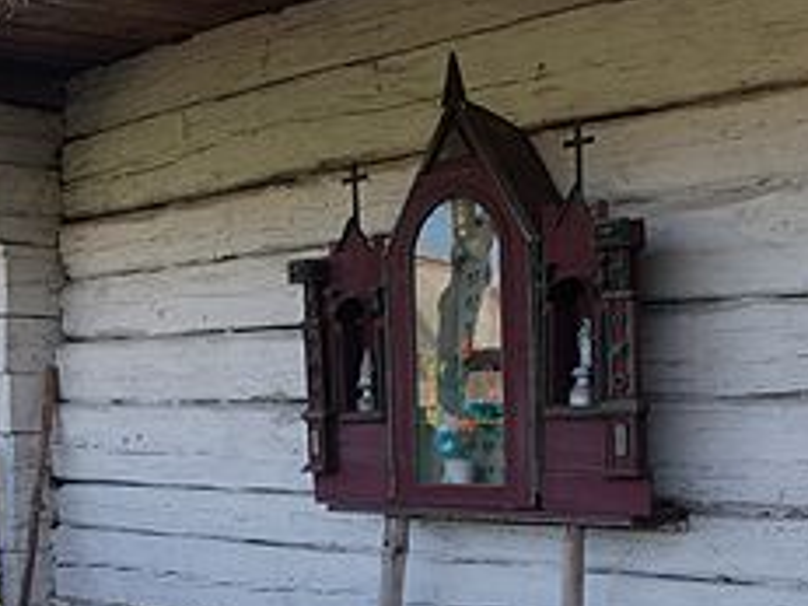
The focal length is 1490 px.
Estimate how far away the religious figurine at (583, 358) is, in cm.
383.9
